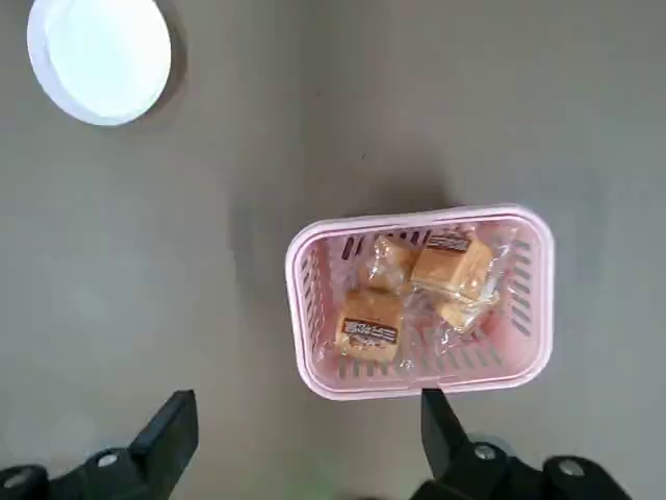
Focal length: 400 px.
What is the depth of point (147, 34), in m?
0.511
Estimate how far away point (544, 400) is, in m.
0.601
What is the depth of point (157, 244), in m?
0.575
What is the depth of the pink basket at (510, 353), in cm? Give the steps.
Actual span ≈ 27.8 cm
Edges: (292, 313), (551, 292)
Apparent span = √((551 - 292)² + (313 - 292)²) = 260 px
Distance from the camera = focal length · actual span / apparent span = 400 · 27.8 / 260 = 42.8 cm
